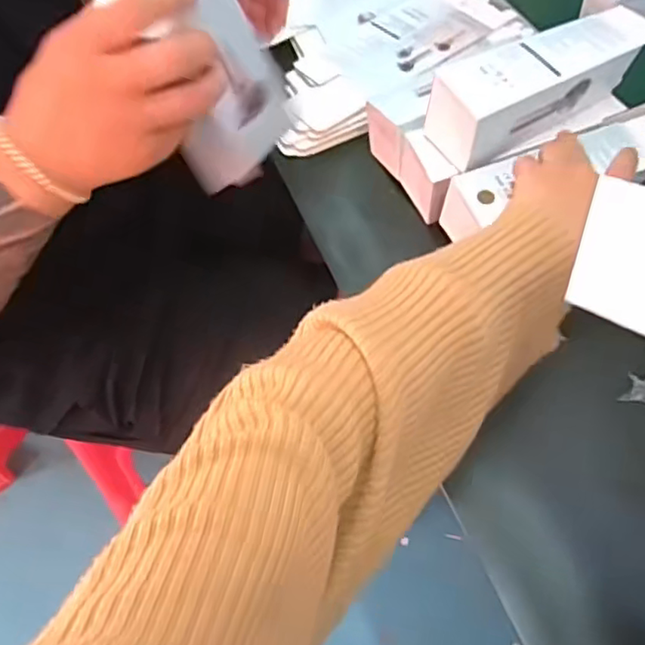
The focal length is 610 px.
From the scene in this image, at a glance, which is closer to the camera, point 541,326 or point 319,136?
point 541,326

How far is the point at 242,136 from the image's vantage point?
0.494 meters

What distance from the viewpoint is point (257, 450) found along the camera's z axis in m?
0.262

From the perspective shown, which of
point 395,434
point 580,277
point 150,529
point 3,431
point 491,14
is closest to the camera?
point 150,529

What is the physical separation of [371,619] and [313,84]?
0.872 m

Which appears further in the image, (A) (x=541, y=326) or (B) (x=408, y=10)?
(B) (x=408, y=10)

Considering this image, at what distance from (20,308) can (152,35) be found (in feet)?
1.230

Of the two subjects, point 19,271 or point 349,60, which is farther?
point 349,60

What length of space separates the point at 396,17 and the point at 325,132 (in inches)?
7.47

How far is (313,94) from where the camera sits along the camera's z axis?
65.9cm

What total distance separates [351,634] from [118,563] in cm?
94.1

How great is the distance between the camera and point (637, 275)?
254 millimetres

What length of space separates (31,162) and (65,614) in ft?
0.932

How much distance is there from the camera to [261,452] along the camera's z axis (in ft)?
0.858

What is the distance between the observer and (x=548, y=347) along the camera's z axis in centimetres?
40.7

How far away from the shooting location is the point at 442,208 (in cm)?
53.9

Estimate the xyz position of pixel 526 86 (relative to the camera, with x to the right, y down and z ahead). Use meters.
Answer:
(0.158, -0.179, 0.476)

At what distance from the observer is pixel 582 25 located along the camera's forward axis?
1.697 feet

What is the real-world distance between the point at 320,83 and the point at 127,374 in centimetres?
37.0

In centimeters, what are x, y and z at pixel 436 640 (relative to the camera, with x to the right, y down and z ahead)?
(20.0, 55.7, 101.2)

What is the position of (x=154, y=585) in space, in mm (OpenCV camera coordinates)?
(-60, 95, 212)

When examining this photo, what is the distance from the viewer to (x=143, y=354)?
64.6cm

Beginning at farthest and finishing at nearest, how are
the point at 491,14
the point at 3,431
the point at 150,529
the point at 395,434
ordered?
the point at 3,431 > the point at 491,14 > the point at 395,434 > the point at 150,529
